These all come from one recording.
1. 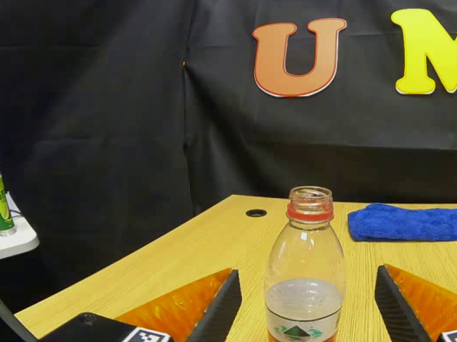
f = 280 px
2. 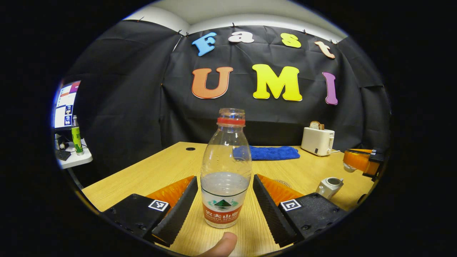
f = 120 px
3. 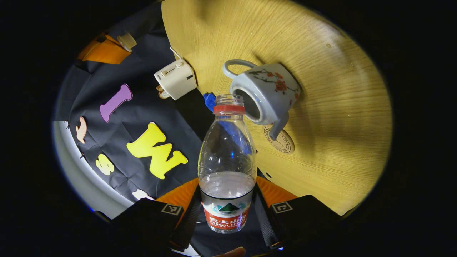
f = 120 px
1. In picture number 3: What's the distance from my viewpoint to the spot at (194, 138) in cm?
64.0 centimetres.
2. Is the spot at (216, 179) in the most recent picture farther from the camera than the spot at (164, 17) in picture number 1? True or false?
False.
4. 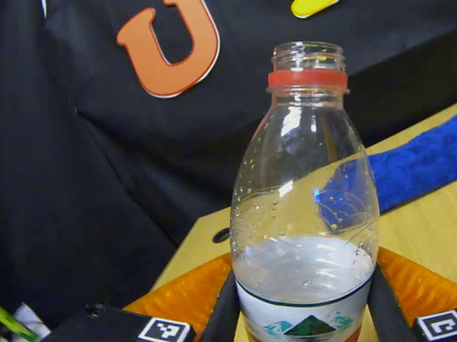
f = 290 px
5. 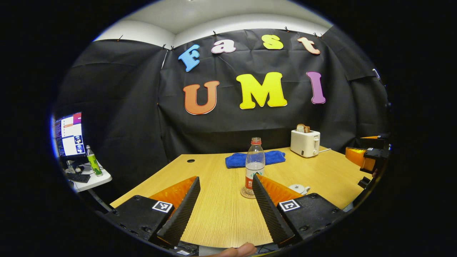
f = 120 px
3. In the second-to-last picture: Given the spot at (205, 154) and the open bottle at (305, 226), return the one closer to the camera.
The open bottle at (305, 226).
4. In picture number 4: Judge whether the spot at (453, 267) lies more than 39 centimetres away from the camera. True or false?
False.
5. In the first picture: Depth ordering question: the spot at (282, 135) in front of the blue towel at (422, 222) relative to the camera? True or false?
False.
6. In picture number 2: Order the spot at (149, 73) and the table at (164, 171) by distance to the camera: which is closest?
The table at (164, 171).
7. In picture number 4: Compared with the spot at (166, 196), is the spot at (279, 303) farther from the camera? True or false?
False.
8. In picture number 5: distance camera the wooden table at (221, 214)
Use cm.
23.0 centimetres.
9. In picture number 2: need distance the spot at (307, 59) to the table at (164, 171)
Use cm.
120.6 centimetres.
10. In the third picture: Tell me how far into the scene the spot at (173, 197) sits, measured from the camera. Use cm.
8.0 centimetres.
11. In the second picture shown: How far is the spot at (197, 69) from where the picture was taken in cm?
72.6 centimetres.
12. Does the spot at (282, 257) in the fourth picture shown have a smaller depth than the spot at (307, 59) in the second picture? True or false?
True.
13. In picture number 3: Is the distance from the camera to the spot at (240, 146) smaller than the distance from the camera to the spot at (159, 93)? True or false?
True.
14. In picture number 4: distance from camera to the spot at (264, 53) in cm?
54.0 centimetres.
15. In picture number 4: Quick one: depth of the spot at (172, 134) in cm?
69.4 centimetres.
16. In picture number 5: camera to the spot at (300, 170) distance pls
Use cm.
41.6 centimetres.
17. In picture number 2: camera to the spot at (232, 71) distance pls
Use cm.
70.4 centimetres.
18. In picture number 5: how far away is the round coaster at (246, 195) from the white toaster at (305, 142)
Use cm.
47.5 centimetres.
